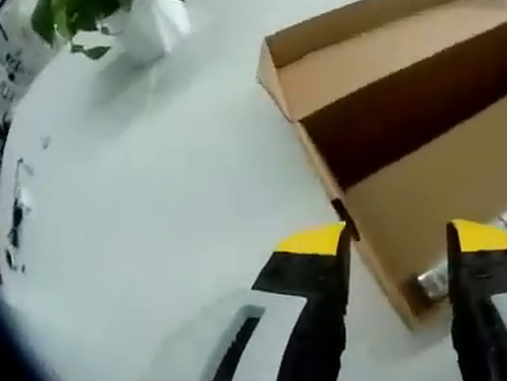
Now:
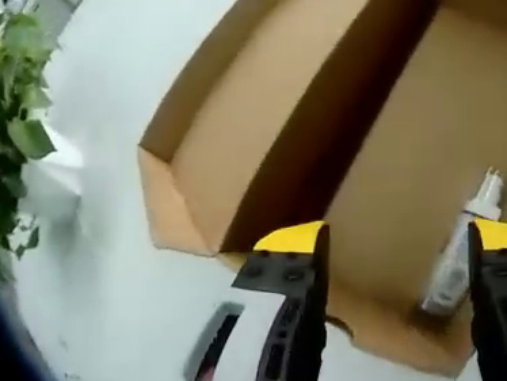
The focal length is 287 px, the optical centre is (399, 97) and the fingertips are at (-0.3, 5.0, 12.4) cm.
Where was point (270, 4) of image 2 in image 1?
[416, 9]
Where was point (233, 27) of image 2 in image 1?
[381, 7]
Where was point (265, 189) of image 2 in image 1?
[342, 117]
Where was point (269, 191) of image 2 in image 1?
[344, 122]
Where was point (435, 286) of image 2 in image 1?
[433, 273]
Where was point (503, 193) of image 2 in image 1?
out of view
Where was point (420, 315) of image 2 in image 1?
[413, 287]
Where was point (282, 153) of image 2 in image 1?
[370, 100]
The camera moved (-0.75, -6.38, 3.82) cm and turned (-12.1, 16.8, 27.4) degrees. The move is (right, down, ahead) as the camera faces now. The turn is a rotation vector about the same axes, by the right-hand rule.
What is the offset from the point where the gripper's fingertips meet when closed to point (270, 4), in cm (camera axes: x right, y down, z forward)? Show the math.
Same point in image 1: (416, 9)
Lens distortion: too large to triangulate
Estimated depth ≈ 28.0 cm
Right of the camera ≈ -14.1 cm
Down from the camera ≈ -10.2 cm
Offset = (right, down, depth) - fingertips = (-14.1, -10.2, 28.0) - (-0.3, 5.0, 12.4) = (-13.8, -15.2, 15.6) cm
Between the fingers? no
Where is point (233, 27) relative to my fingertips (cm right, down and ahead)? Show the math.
Same point in image 1: (381, 7)
Lens distortion: too large to triangulate
Estimated depth ≈ 25.2 cm
Right of the camera ≈ -16.9 cm
Down from the camera ≈ -7.2 cm
Offset = (right, down, depth) - fingertips = (-16.9, -7.2, 25.2) - (-0.3, 5.0, 12.4) = (-16.6, -12.2, 12.8) cm
Between the fingers? no
